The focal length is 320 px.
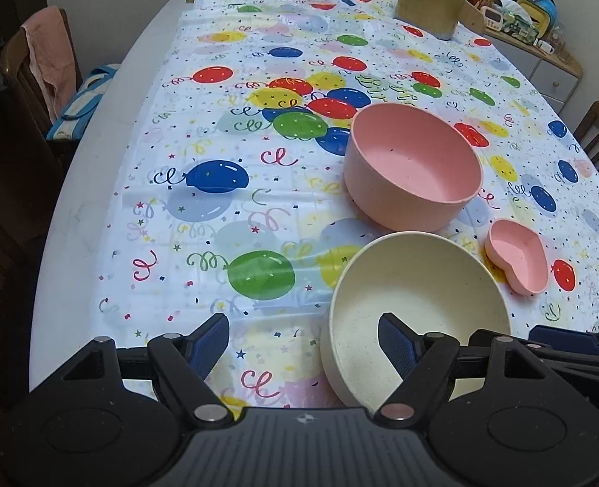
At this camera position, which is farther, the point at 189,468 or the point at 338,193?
the point at 338,193

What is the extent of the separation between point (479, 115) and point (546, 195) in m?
0.146

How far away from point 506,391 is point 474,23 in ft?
3.145

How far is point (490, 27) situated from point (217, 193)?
91.6 cm

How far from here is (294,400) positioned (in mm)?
174

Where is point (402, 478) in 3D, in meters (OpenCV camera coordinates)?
(0.017, 0.040, 0.041)

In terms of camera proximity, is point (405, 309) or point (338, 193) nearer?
point (405, 309)

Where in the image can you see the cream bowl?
[419, 295]

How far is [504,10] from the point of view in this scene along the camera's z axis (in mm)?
605

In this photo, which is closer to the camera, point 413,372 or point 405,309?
point 413,372

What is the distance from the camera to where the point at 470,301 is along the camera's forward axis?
0.173 metres

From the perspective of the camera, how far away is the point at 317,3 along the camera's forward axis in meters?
0.509

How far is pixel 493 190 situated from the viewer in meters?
0.289

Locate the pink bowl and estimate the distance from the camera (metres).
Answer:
(414,172), 0.282 metres

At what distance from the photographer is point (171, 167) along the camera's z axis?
0.839ft

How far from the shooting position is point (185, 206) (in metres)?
0.237

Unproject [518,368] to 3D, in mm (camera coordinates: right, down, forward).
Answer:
(65, 38, 73)

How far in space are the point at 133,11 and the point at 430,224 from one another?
3.351 feet

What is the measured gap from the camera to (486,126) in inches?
13.93
